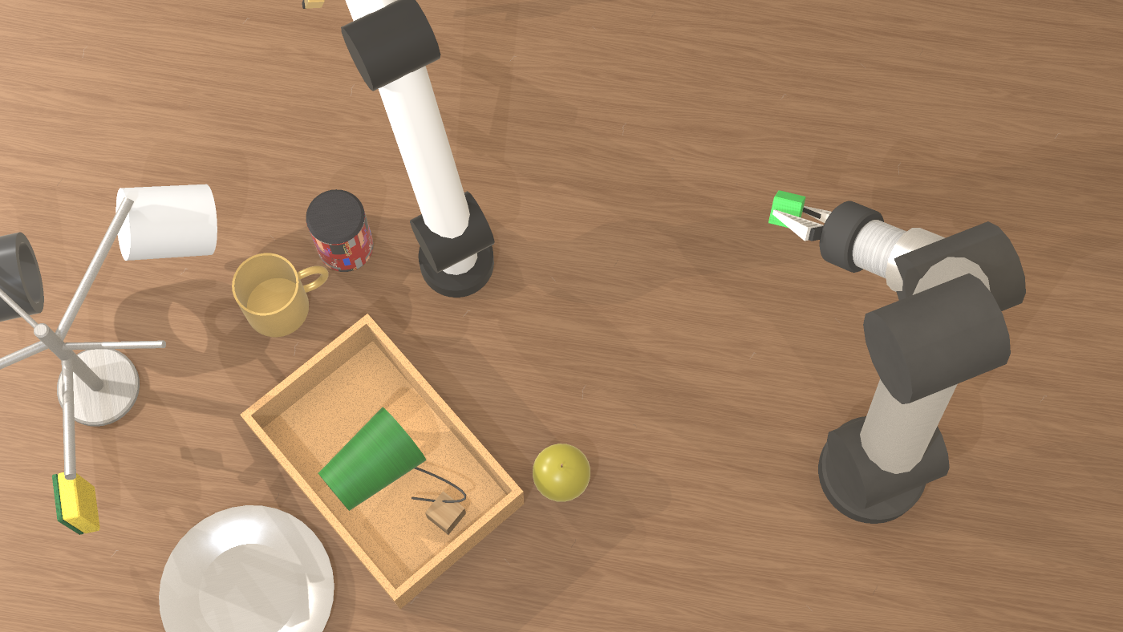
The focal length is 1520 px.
Prompt: Tell me the distance between the point at (450,286) and the point at (158,536). [cm]
Response: 48 cm.

Prompt: Checking: how far is the sponge at (75,504) from the cup at (371,460)? [cm]
Response: 34 cm.

Prompt: Distance of the block at (445,513) relative to the point at (1089,387)? [cm]
Response: 84 cm.

